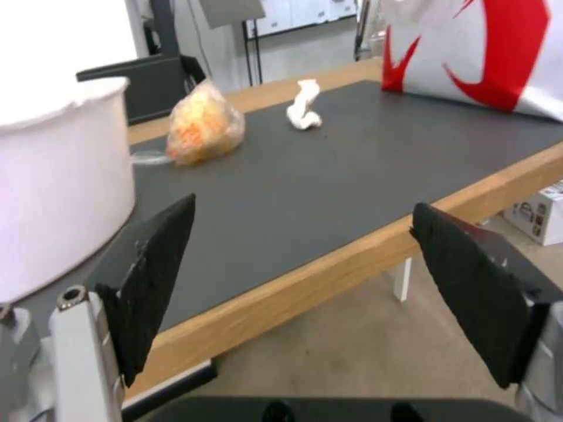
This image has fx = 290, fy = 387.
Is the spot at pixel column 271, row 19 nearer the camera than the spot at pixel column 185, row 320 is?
No

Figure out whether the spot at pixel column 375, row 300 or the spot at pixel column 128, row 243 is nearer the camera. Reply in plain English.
Pretty sure it's the spot at pixel column 128, row 243.

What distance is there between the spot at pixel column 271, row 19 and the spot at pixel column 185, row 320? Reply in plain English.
My estimate is 3.270m.

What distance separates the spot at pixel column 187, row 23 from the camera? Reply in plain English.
Its depth is about 2.878m.

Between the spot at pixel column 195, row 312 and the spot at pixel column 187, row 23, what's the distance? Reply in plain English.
Somewhere around 3.201m.

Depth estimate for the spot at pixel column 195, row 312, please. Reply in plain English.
About 0.174m from the camera.

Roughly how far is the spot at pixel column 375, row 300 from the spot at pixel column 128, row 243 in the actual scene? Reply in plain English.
Close to 1.248m.

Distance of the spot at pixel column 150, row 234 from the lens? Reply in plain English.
Roughly 0.093m.

